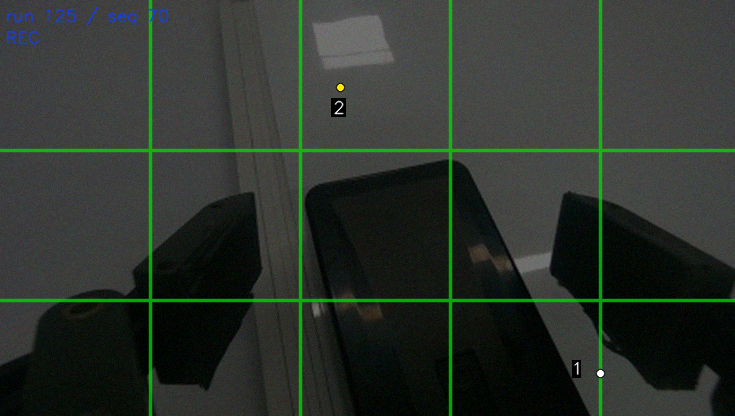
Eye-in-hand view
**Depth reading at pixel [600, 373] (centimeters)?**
11.5 cm

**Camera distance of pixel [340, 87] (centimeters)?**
16.6 cm

